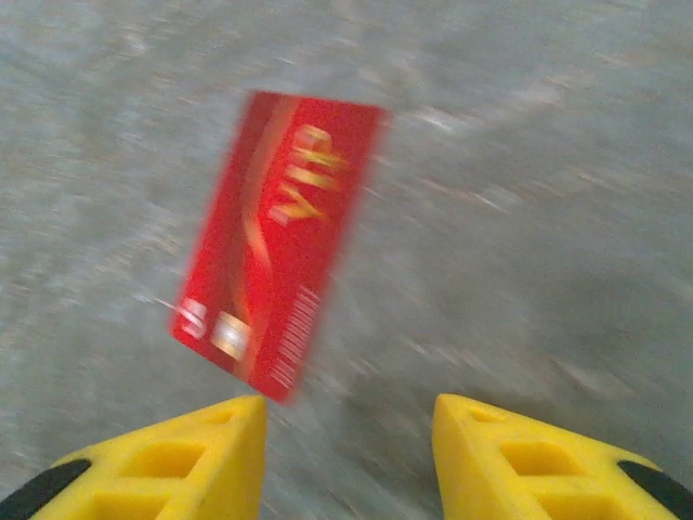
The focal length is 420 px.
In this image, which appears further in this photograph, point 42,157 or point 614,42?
point 42,157

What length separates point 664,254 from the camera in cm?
8.0

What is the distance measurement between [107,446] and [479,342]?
7.3cm

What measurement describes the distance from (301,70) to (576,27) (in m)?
0.07

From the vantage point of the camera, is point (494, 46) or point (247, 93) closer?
point (494, 46)

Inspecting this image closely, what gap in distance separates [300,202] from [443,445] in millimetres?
73

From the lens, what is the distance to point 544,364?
87 mm

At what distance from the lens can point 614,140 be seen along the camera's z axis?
0.284 ft

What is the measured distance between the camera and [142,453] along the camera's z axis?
69 mm

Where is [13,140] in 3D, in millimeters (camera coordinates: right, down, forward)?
(-174, -60, 217)

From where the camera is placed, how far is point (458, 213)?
3.93 inches

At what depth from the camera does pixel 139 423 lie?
0.14 m

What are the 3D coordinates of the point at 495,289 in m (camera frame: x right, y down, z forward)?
(0.032, 0.007, 0.093)

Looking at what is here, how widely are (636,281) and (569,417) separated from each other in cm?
3.0

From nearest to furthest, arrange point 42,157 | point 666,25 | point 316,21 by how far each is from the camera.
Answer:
point 666,25, point 316,21, point 42,157

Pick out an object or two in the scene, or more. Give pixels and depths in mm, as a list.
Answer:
- thin red plastic card (276,245): 124 mm

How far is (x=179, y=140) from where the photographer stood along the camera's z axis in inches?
6.02

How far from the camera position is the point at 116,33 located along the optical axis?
0.18m
